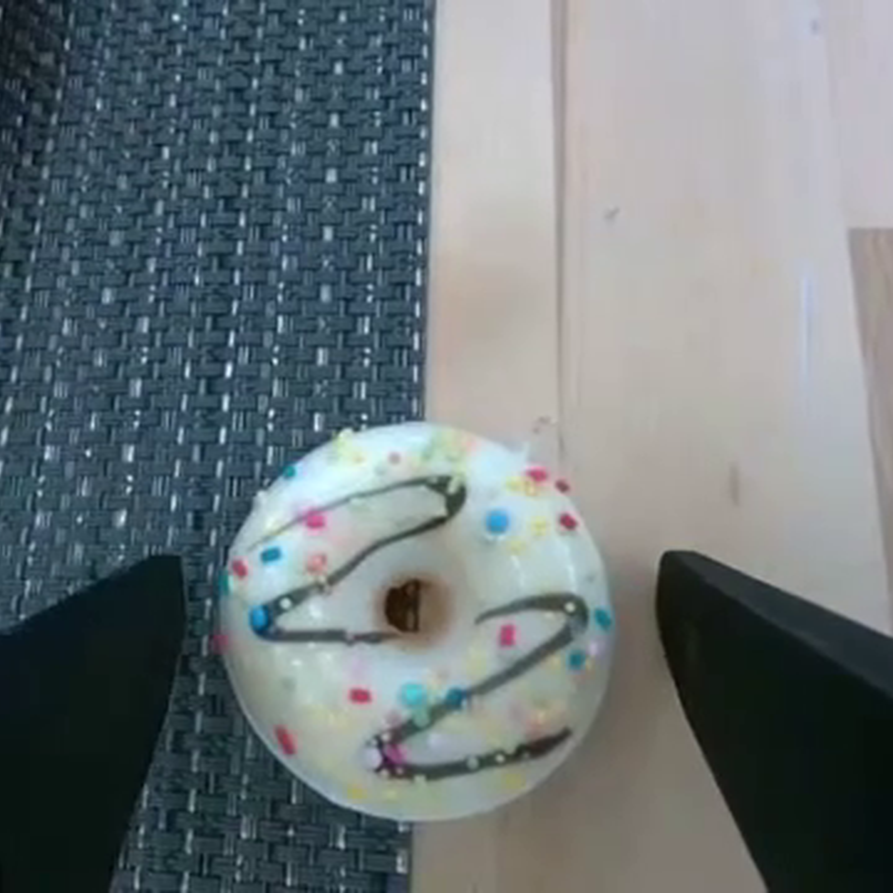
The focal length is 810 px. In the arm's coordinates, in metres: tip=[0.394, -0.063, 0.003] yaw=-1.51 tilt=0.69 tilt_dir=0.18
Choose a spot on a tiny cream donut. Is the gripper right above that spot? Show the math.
Tiny cream donut: at (415, 606)
Going straight down, the gripper lands at: (427, 594)
Offset right in the image ≈ -0.001 m
Offset up in the image ≈ -0.003 m
Image right, in the arm's axes = (cos(yaw), sin(yaw)) = (cos(-1.51), sin(-1.51)) = (0.061, -0.998)
Image up, in the arm's axes = (-sin(yaw), cos(yaw)) = (0.998, 0.061)
Move = offset right * image right + offset up * image up = -0.001 * (0.061, -0.998) + (-0.003) * (0.998, 0.061) = (-0.003, 0.001) m
New position = tip + move = (0.394, -0.063) + (-0.003, 0.001) = (0.391, -0.062) m
Length of the move = sqrt((-0.003)^2 + 0.001^2) = 0.003 m
Lined up (within 0.02 m)? 0.003 < 0.02, so yes
